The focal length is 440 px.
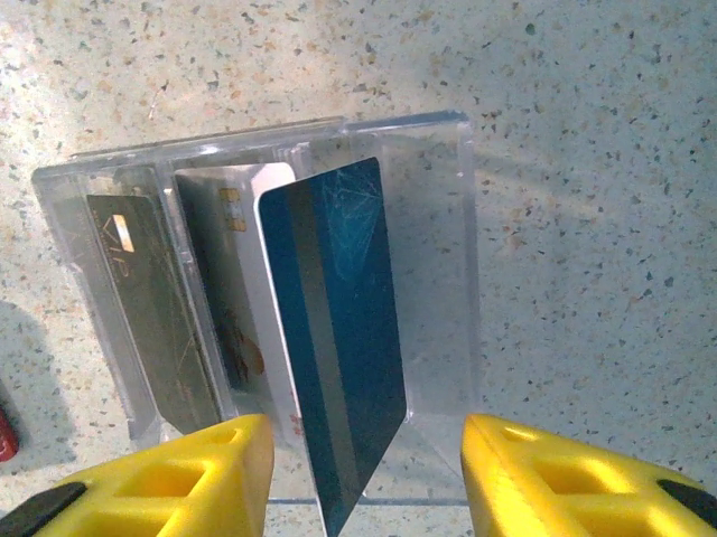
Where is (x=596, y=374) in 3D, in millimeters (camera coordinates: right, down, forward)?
(99, 43, 183)

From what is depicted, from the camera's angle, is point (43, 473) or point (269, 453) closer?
point (269, 453)

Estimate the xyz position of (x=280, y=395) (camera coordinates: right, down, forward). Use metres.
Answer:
(-0.024, 0.036, 0.130)

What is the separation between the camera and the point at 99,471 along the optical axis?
0.067 meters

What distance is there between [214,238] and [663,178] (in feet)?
0.512

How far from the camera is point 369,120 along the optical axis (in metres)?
0.145

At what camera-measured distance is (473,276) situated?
0.165m

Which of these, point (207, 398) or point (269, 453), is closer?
point (269, 453)

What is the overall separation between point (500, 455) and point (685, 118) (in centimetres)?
14.6

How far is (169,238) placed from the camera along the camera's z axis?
10.4 centimetres

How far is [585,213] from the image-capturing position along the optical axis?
159mm

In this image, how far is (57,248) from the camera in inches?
5.95

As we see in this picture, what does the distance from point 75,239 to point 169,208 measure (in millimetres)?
72

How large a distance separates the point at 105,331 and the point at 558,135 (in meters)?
0.177

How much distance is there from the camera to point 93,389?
0.567ft

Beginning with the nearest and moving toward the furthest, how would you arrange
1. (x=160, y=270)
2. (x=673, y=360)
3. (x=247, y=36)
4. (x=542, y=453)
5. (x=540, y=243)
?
1. (x=542, y=453)
2. (x=160, y=270)
3. (x=247, y=36)
4. (x=540, y=243)
5. (x=673, y=360)

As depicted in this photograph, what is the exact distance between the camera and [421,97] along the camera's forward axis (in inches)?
5.66

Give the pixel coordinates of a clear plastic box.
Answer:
(443, 224)
